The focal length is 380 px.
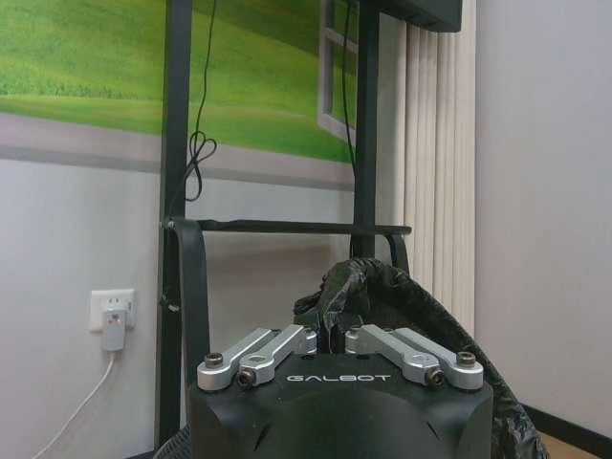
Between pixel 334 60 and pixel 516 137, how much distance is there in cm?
61.5

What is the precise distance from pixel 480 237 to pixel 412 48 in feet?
2.114

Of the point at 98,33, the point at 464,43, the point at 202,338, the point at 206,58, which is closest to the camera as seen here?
the point at 202,338

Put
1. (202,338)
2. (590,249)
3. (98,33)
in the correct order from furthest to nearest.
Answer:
(590,249) > (98,33) > (202,338)

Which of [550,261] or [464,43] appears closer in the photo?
[550,261]

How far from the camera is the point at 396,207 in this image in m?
1.067

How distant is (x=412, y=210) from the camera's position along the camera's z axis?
1090 millimetres

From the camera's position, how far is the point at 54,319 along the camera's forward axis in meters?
0.743

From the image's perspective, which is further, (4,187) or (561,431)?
(561,431)

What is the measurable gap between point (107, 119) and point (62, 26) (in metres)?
0.186

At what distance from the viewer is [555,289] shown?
3.564ft

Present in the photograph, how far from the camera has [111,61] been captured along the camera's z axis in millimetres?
786

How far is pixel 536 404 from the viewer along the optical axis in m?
1.129

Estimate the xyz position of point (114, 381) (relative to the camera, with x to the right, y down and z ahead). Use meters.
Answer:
(-0.415, 0.313, 0.805)

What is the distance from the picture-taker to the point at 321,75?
42.53 inches

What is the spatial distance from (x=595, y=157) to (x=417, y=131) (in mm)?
473

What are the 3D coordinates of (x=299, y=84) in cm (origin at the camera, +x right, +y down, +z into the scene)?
(-2.2, -41.8, 104.1)

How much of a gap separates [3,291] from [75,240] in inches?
5.82

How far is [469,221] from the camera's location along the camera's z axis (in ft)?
4.054

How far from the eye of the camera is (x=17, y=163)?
2.311 feet

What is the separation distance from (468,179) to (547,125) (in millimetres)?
262

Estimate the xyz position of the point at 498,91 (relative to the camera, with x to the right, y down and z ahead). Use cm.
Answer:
(62.1, -46.9, 121.6)

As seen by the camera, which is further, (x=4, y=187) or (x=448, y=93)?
(x=448, y=93)
